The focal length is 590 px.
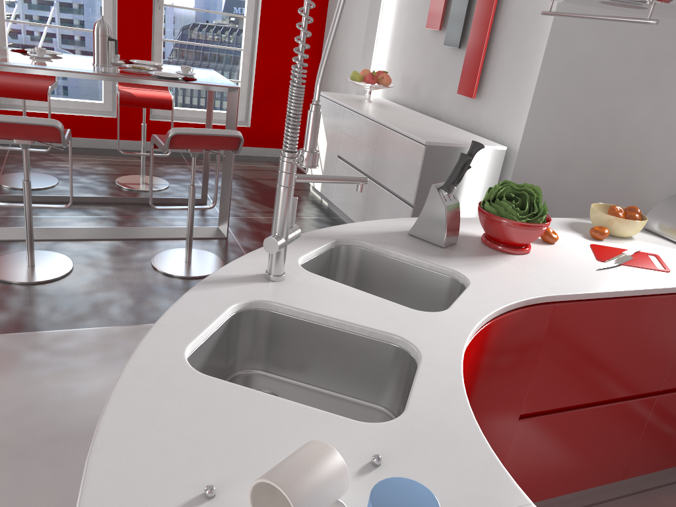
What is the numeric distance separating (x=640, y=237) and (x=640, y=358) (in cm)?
58

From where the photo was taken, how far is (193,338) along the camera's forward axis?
1111 mm

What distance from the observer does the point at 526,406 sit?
1.72 m

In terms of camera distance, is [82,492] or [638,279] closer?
[82,492]

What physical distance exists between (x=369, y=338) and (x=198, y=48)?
515 cm

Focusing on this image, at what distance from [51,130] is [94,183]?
1.95 meters

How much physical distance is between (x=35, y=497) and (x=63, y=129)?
167 cm

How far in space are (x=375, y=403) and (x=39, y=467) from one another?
4.14 feet

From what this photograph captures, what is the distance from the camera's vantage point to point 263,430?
0.90m

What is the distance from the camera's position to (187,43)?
18.5 feet

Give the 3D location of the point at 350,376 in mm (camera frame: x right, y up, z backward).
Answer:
(27, -272, -1295)

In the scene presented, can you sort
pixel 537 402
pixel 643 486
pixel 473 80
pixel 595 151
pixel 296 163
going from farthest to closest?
pixel 473 80, pixel 595 151, pixel 643 486, pixel 537 402, pixel 296 163

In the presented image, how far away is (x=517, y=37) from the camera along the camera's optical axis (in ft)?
12.2

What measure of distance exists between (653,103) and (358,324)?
2.11 m

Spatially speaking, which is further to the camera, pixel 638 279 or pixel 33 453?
pixel 33 453

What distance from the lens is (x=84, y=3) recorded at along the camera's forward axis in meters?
5.19

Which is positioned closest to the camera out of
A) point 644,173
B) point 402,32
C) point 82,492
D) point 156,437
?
point 82,492

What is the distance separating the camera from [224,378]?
1.29 metres

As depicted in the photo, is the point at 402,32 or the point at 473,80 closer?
the point at 473,80

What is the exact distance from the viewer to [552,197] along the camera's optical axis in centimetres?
319

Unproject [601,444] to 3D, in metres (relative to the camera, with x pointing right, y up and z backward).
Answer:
(0.88, -0.64, -1.96)

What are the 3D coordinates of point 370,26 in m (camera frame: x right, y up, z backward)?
(0.28, 2.01, -5.16)

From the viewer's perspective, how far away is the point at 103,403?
2.23 m
